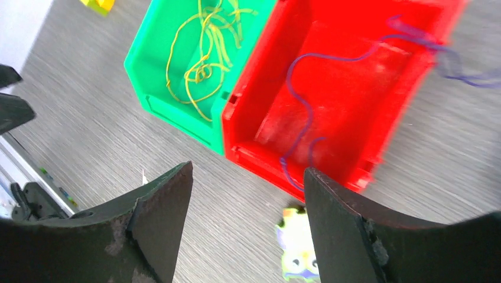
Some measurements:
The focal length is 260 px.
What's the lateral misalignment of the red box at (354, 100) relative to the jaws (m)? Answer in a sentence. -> The arm's lateral step to align the jaws with the red box at (354, 100) is 0.104 metres to the right.
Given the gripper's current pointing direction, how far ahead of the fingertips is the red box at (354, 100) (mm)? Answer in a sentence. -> Along the gripper's pointing direction, the red box at (354, 100) lies ahead of the fingertips by 109 millimetres.
